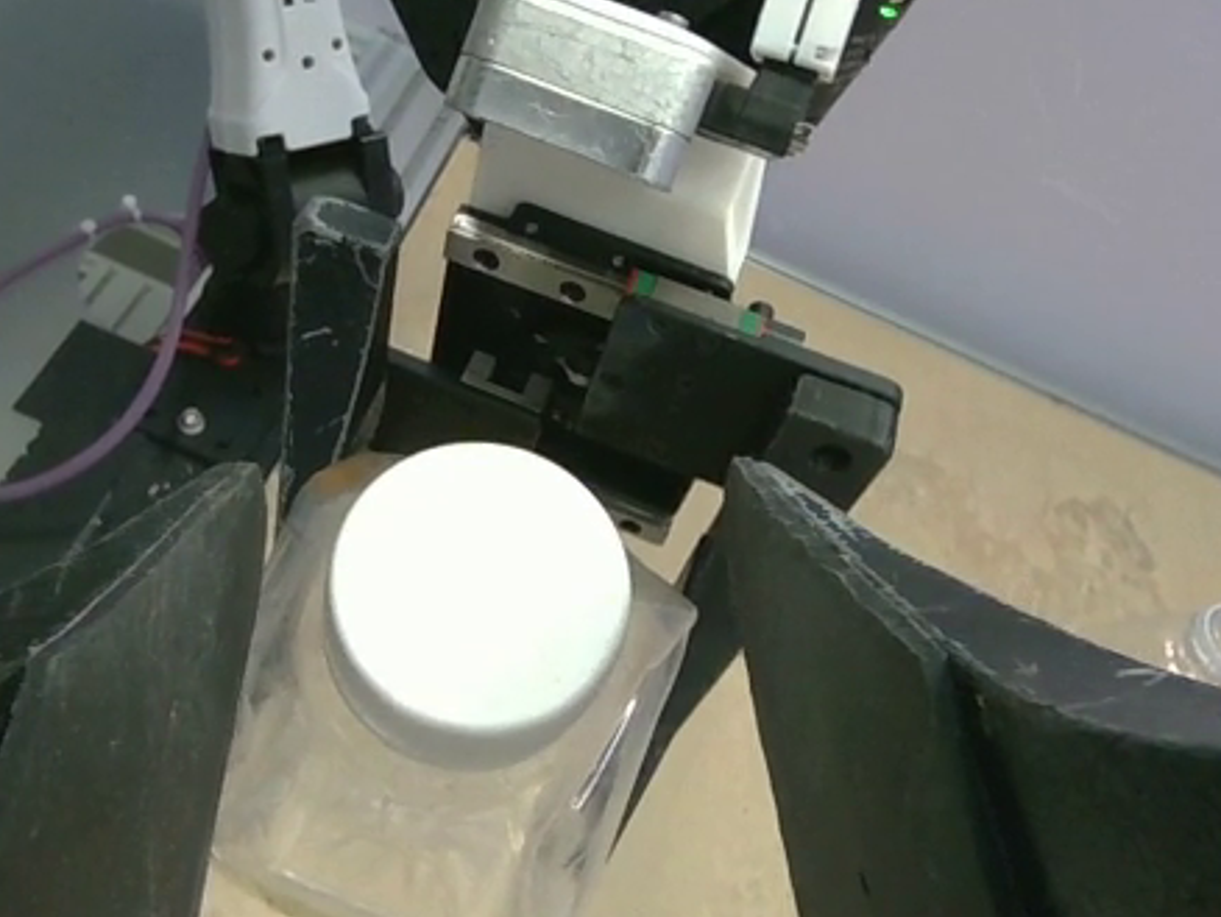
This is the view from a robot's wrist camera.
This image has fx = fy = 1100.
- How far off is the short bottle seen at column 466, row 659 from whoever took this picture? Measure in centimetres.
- Roughly 13.3 centimetres
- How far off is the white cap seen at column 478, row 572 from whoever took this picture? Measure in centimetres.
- Roughly 13.8 centimetres
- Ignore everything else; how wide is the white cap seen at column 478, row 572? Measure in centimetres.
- Roughly 3.7 centimetres
